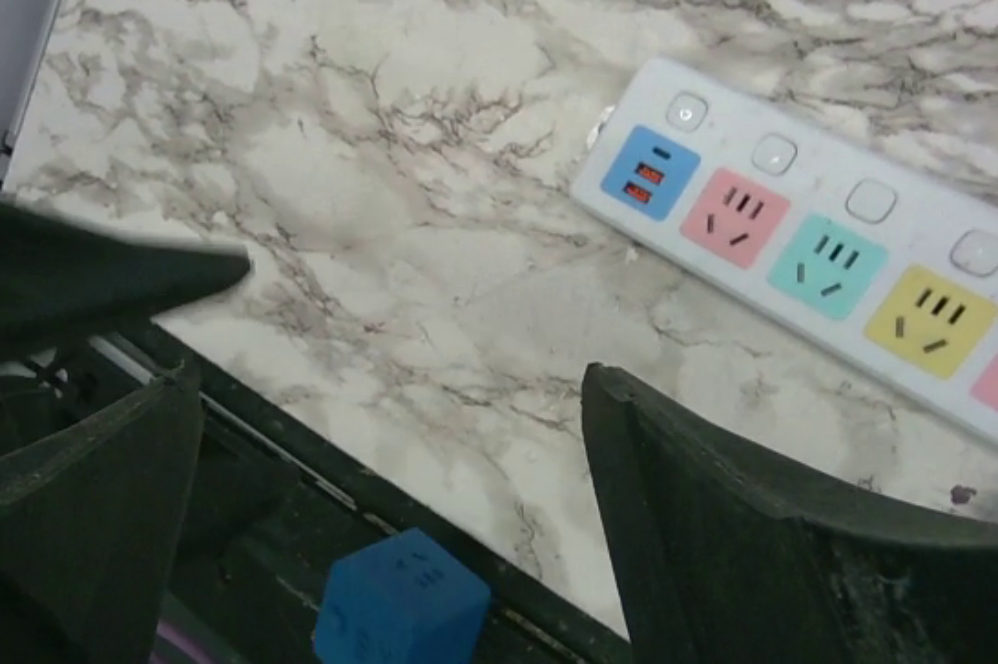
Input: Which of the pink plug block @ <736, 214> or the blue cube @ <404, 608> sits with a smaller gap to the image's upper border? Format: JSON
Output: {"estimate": "the pink plug block"}
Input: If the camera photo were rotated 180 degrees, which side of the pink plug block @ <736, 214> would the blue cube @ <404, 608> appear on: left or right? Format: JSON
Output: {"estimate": "right"}
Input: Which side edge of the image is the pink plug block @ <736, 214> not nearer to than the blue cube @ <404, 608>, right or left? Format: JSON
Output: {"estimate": "left"}
